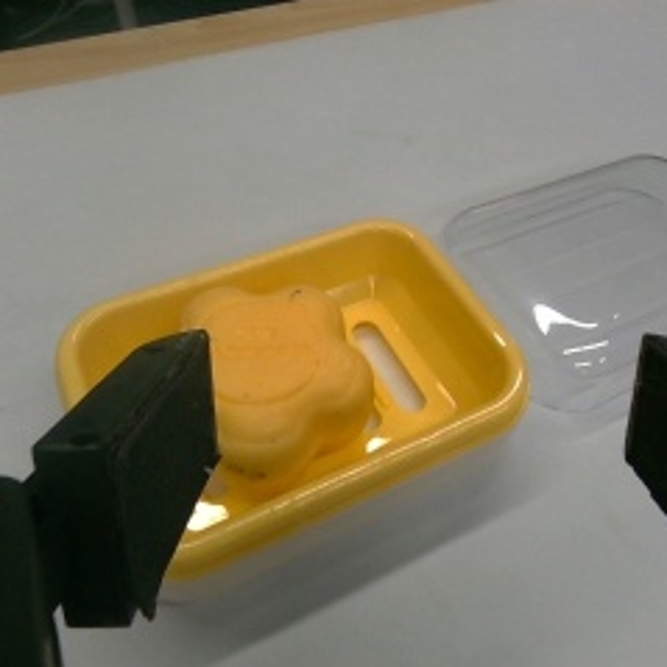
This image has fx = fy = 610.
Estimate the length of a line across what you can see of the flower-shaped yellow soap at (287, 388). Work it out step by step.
Physical size ≈ 5.1 cm
Edges: (260, 295), (309, 458)
Size in the image = √((309 − 260)² + (458 − 295)²) = 170 px
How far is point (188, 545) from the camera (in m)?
0.15
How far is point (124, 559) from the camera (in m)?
0.07
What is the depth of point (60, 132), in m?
0.30
